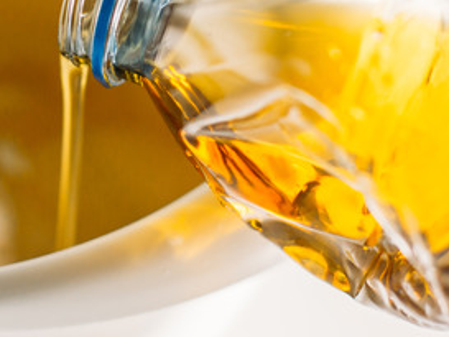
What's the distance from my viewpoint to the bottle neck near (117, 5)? 33.9 cm.
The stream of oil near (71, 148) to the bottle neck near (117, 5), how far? 5.8 cm.
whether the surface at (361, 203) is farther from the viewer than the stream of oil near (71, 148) No.
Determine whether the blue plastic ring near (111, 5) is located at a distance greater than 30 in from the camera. No.
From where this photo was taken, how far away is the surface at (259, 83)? 33.6 cm.
